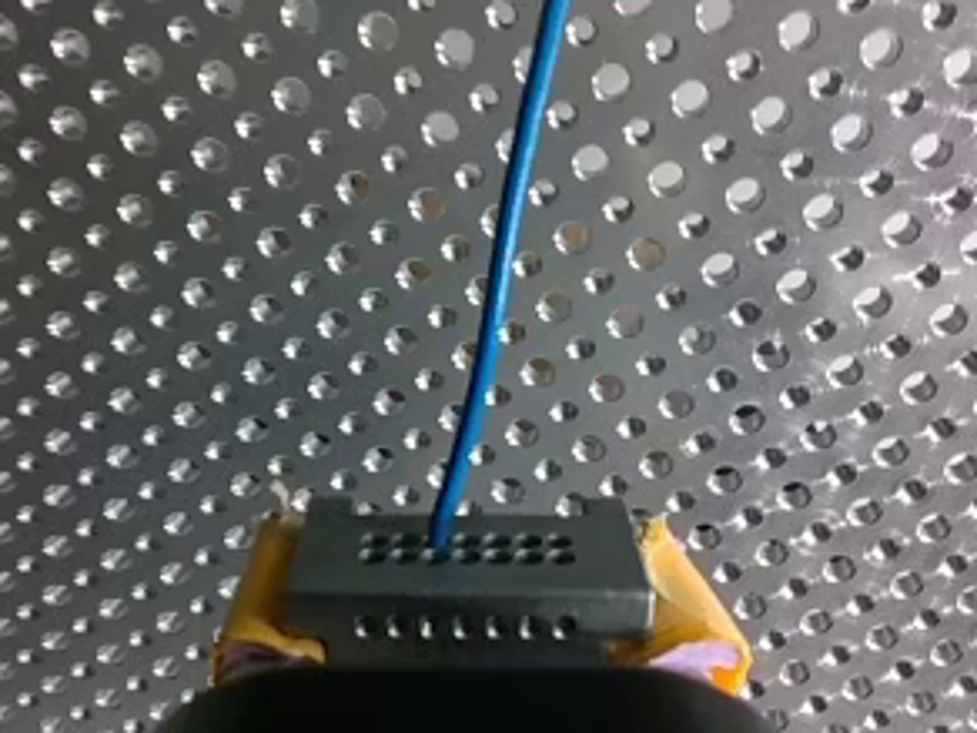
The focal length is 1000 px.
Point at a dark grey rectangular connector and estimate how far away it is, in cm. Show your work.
Location: (533, 594)
Endpoints: (289, 582), (647, 582)
Size in the image = 647 - 289 = 358 px
True size ≈ 4.1 cm
Distance from the camera = focal length * true size / size in the image = 1000 * 4.1 / 358 = 11.5 cm
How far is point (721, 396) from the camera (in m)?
0.28
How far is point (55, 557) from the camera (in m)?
0.34
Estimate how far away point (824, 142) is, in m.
0.25
